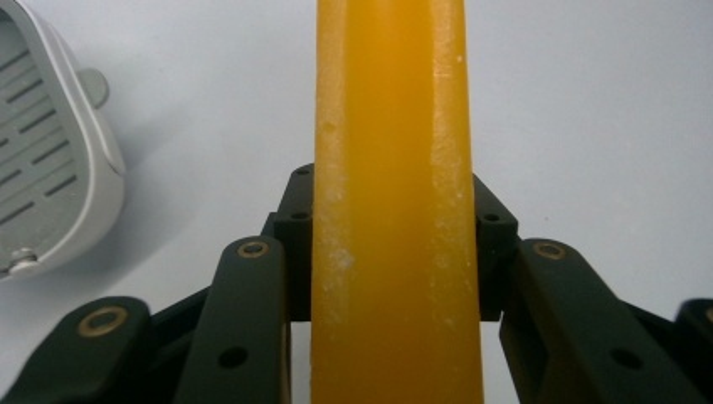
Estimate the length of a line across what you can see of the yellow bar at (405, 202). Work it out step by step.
Actual size ≈ 3.3 cm
Edges: (315, 202), (473, 202)
Apparent size = 473 − 315 = 158 px
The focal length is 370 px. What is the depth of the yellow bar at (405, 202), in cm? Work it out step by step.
Depth = focal length × actual size / apparent size = 370 × 3.3 / 158 = 7.7 cm
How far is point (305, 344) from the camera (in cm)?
18.9
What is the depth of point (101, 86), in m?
0.16
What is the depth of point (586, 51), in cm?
24.6
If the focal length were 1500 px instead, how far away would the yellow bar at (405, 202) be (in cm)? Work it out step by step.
Depth = focal length × actual size / apparent size = 1500 × 3.3 / 158 = 31.3 cm
